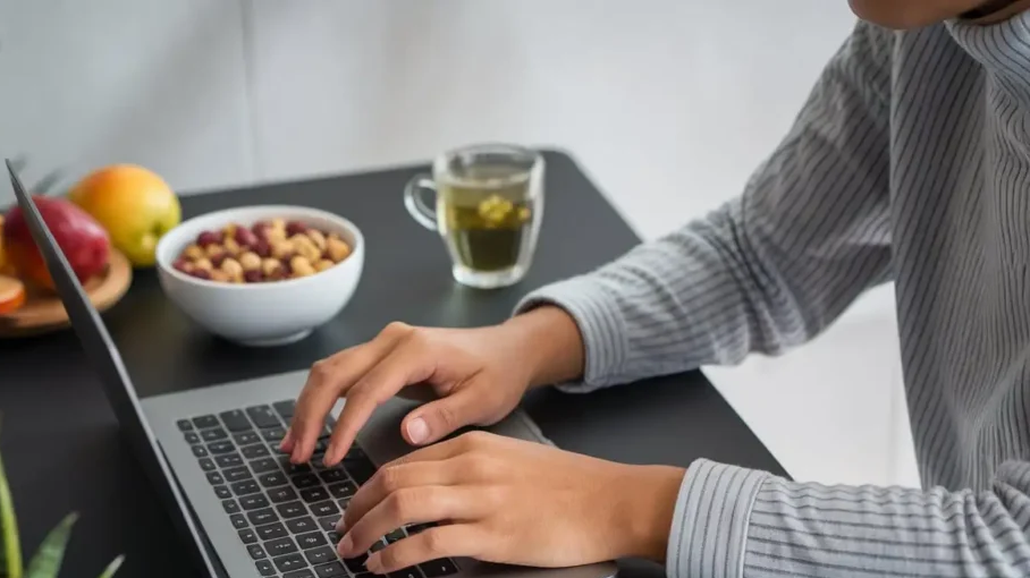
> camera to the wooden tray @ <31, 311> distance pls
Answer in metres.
1.76 meters
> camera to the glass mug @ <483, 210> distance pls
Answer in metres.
1.82 meters
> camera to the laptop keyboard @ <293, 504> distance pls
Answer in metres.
1.51 meters
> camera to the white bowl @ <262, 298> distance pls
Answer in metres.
1.70 meters
